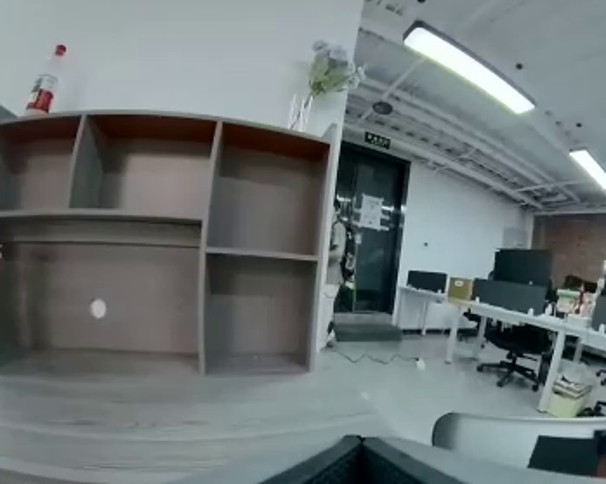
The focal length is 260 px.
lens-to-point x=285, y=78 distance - 73.3 cm
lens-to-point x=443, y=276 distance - 260.8 cm
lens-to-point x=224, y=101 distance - 69.8 cm
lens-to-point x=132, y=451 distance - 26.2 cm
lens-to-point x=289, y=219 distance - 71.3 cm
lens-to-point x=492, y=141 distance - 257.0 cm
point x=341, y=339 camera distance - 288.2 cm
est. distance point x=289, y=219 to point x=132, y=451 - 59.0 cm
